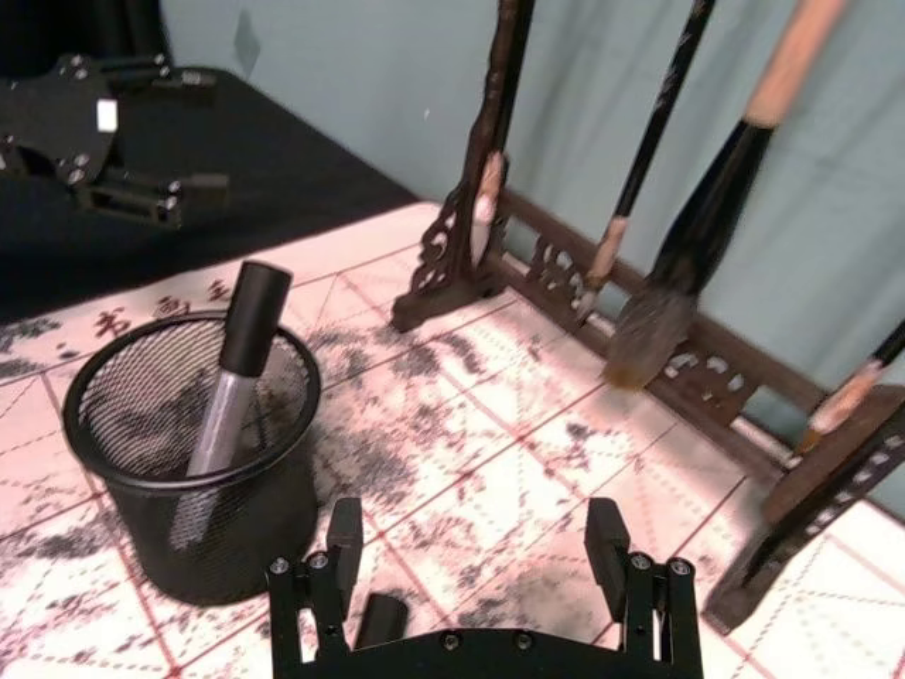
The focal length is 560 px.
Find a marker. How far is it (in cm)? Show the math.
Pixel: (378, 620)
Endpoints: (362, 617), (406, 628)
Size in pixels = √((406 − 362)² + (628 − 617)²) = 45 px
True size ≈ 1.9 cm
Depth = focal length × true size / size in pixels = 560 × 1.9 / 45 = 23.6 cm
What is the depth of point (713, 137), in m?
0.332
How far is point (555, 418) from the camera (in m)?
0.345
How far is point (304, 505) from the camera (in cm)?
24.4
